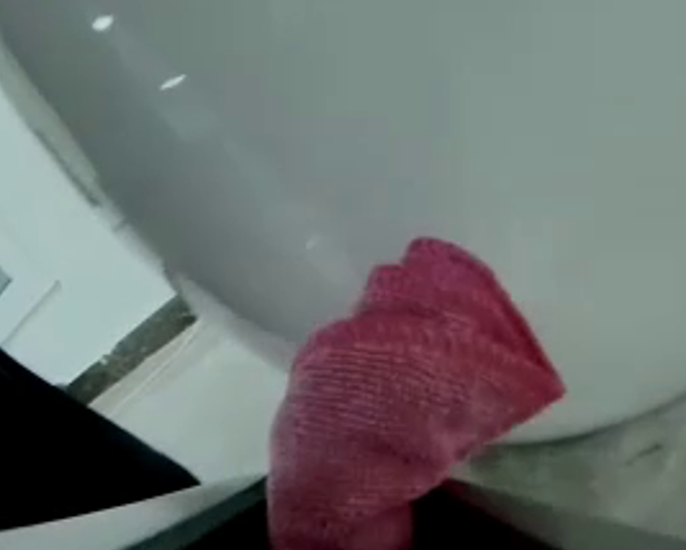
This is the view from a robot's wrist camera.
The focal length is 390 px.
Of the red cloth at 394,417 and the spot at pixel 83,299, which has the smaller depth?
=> red cloth at 394,417
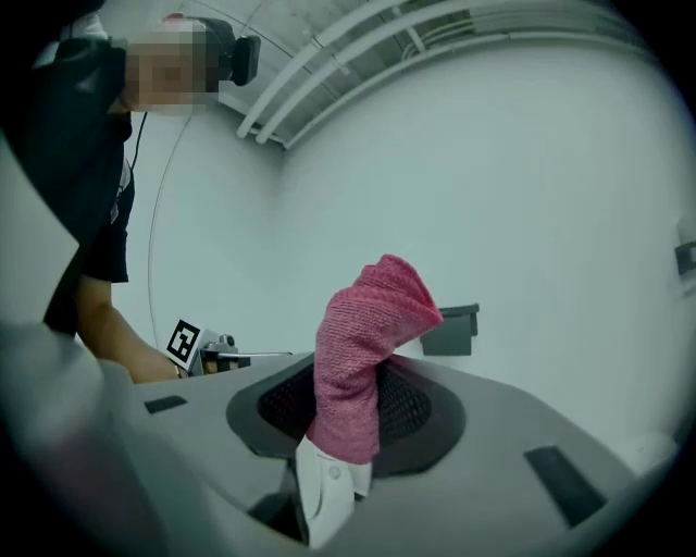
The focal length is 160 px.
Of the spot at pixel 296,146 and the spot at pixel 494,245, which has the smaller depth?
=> spot at pixel 494,245
